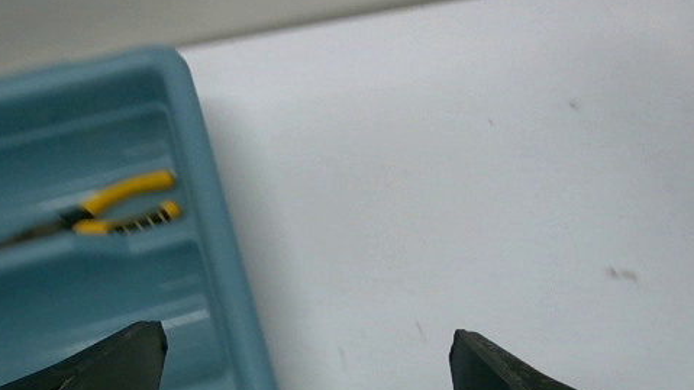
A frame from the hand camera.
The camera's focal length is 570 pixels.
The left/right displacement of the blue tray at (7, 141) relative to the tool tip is 24.0 centimeters left.
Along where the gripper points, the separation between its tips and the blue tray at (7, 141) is 27.0 centimeters.
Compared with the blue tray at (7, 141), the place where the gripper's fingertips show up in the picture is lower.
